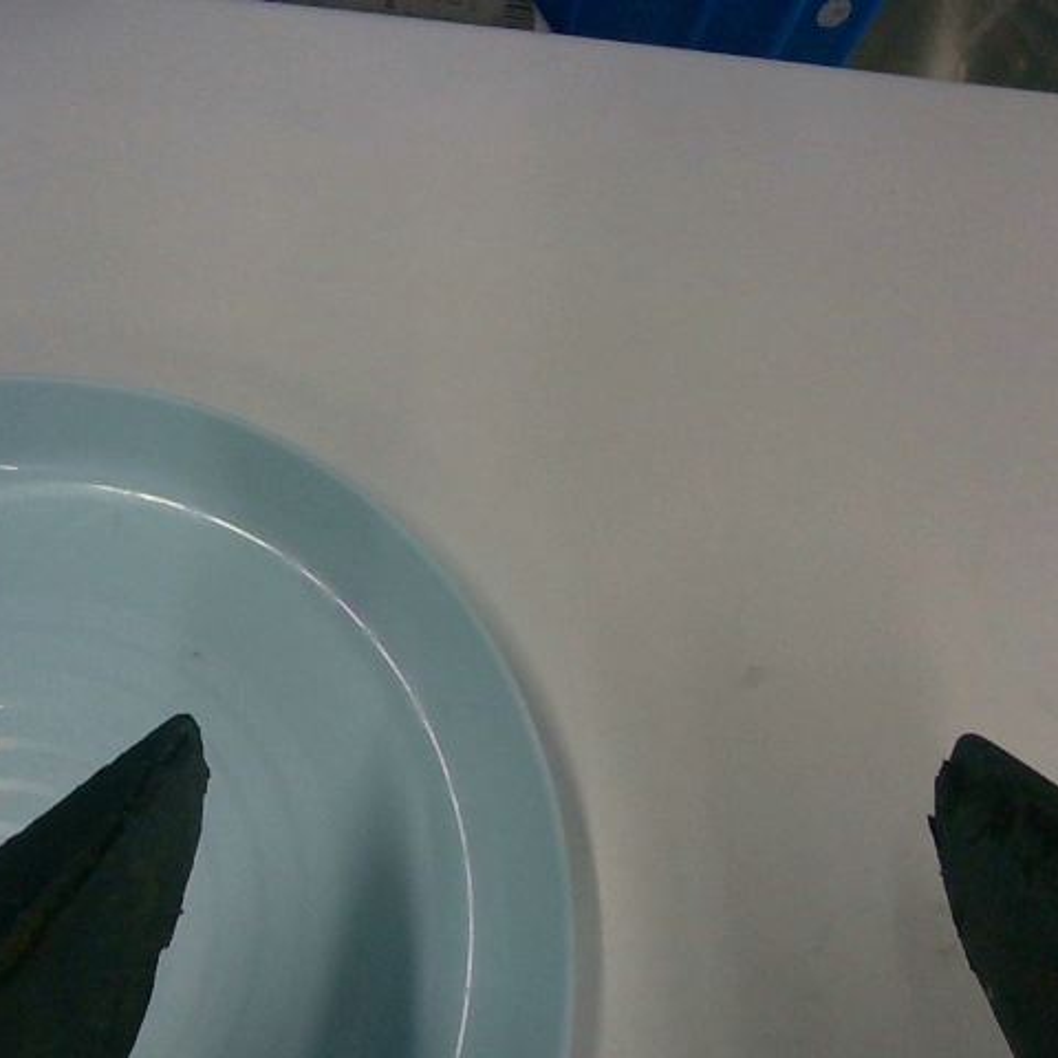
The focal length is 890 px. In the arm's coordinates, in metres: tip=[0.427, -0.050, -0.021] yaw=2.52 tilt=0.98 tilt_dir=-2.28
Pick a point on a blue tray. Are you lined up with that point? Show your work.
Blue tray: at (102, 728)
Going straight down, the gripper lands at: (497, 820)
Gap right in the picture ≈ -0.067 m
Gap up in the picture ≈ 0.012 m
Picture right, in the arm's axes = (cos(yaw), sin(yaw)) = (cos(2.52), sin(2.52)) = (-0.813, 0.582)
Picture up, in the arm's axes = (-sin(yaw), cos(yaw)) = (-0.582, -0.813)
Move = gap right × picture right + gap up × picture up = -0.067 × (-0.813, 0.582) + 0.012 × (-0.582, -0.813) = (0.047, -0.049) m
Goal = tip + move = (0.427, -0.050) + (0.047, -0.049) = (0.474, -0.099) m
Distance to move = √(0.047² + (-0.049)²) = 0.068 m
Lined up (within 0.02 m)? 0.068 ≥ 0.02, so no
